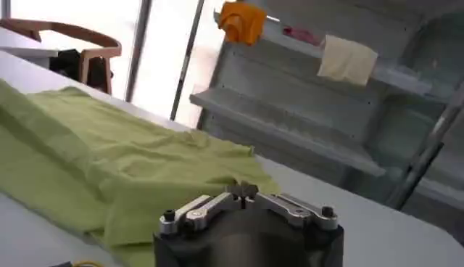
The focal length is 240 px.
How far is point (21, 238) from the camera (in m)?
0.205
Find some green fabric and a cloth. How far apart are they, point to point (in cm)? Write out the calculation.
Green fabric: at (98, 169), depth ≈ 27.5 cm
Cloth: at (349, 57), depth ≈ 91.5 cm
Gap in the image plane ≈ 68.6 cm
Depth gap = 91.5 - 27.5 = 64.0 cm
Distance = sqrt(gap in the image plane^2 + depth gap^2) = sqrt(68.6^2 + 64.0^2) = 93.8 cm
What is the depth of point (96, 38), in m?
1.694
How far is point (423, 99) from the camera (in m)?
0.952
